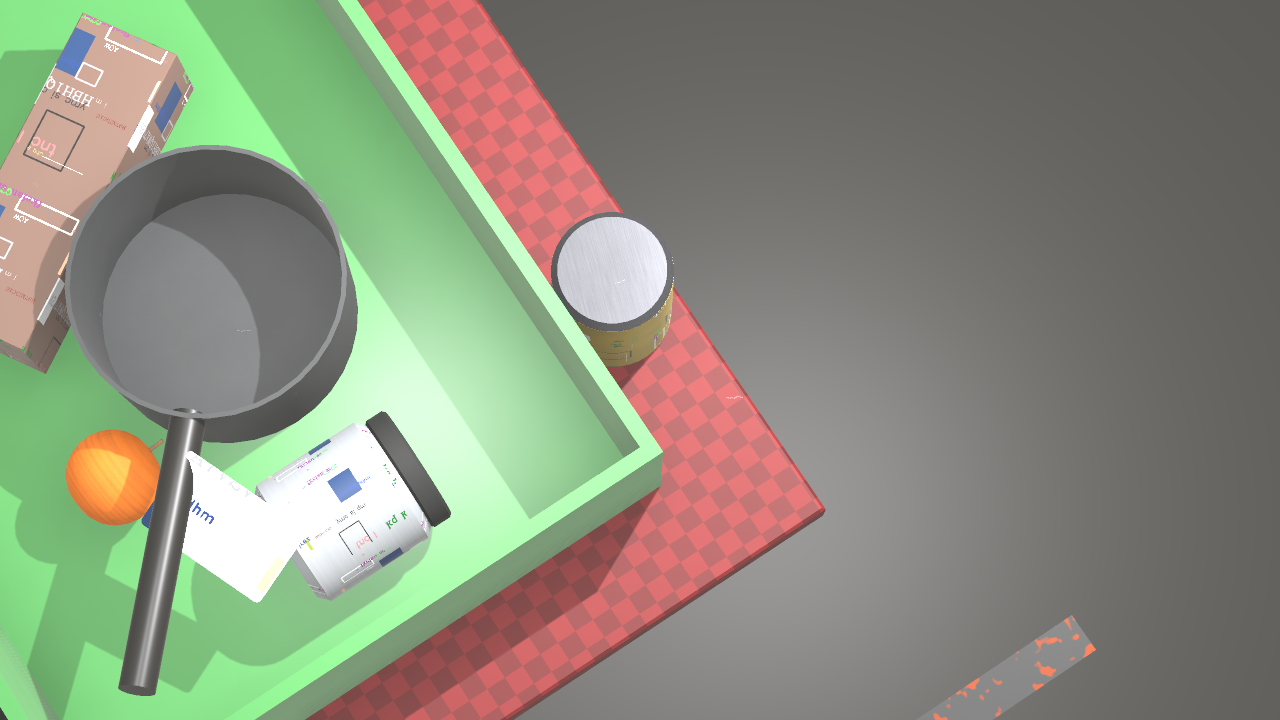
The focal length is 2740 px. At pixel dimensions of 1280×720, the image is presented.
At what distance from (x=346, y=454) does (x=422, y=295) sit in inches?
5.75

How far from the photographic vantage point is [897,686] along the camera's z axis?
2.378 m

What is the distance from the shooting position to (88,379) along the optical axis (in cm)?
173.3

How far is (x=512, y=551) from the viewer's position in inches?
62.83

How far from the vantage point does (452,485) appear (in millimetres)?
1719

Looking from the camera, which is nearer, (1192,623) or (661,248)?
(661,248)

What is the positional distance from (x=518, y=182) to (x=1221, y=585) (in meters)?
0.919

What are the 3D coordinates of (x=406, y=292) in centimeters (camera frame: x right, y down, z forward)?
(-14.9, -4.3, 174.5)

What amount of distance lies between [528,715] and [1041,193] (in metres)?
0.657

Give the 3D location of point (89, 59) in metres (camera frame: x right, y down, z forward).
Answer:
(-0.343, -0.187, 1.704)

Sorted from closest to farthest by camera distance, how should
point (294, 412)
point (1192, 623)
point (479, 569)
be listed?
point (479, 569), point (294, 412), point (1192, 623)

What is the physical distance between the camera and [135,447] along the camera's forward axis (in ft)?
5.494

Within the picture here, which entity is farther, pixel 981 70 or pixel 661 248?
pixel 981 70

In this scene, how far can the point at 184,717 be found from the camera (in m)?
1.688

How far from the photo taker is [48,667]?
1694 millimetres

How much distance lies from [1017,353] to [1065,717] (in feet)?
1.065

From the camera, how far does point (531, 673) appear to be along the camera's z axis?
66.84 inches

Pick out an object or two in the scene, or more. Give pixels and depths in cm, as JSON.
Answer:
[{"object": "box", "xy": [70, 164], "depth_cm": 169.0}, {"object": "can", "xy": [616, 285], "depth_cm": 163.7}]
